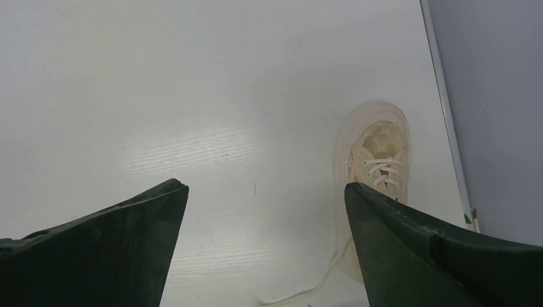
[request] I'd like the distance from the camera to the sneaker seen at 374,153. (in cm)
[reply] 36.5
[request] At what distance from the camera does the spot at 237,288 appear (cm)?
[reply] 40.7
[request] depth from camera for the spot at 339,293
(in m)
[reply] 0.405
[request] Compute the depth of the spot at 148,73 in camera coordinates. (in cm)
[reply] 43.0
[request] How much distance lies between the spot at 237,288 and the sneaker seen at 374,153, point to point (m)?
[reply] 0.276
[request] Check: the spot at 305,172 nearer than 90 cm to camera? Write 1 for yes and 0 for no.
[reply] 1
